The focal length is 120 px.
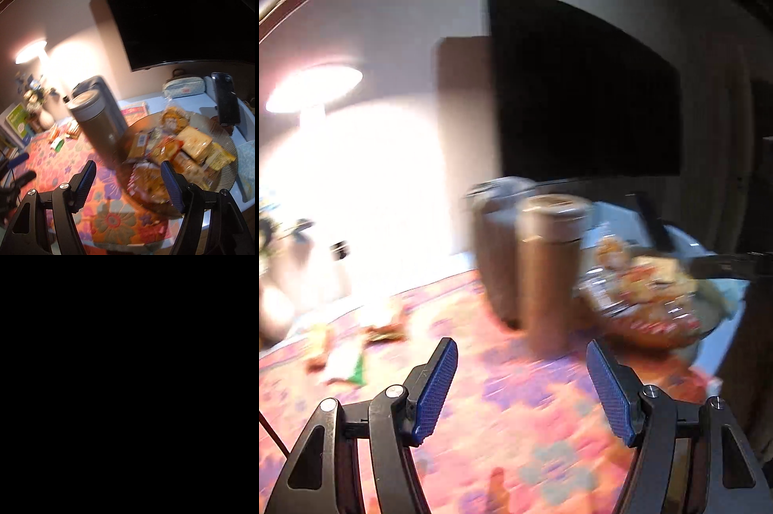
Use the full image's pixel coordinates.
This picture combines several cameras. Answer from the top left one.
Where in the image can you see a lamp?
(30,52)

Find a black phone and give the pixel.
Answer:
(227,100)

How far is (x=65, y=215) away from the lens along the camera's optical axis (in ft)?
0.151

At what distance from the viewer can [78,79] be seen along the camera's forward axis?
1.806ft

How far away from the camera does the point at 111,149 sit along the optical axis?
0.264 metres

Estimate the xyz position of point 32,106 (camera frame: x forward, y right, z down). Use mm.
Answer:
(511, -532, -122)

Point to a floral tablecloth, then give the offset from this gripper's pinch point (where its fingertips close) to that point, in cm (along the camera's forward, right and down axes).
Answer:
(73,157), offset (26.9, -19.7, 6.7)

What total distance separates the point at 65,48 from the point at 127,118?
1.528ft

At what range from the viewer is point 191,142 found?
0.214 m

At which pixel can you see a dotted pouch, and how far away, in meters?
(184, 89), 0.467 meters

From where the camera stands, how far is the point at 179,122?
275mm

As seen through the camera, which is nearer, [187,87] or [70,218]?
[70,218]

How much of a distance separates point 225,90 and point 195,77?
0.218 metres

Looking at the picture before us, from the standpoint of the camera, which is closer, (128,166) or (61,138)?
(128,166)

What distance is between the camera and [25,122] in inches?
25.12

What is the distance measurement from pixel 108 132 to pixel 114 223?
0.199m

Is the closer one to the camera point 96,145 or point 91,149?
point 96,145

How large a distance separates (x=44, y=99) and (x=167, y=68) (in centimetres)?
67.5

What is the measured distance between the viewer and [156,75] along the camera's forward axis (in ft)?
1.747

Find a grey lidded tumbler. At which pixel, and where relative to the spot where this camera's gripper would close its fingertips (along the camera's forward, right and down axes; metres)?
(96, 125), offset (0.092, -0.058, -0.043)

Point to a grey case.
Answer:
[106,98]

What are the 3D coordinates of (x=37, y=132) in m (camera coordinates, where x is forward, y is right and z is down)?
(0.672, -0.630, 0.027)

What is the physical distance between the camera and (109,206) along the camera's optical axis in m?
0.232
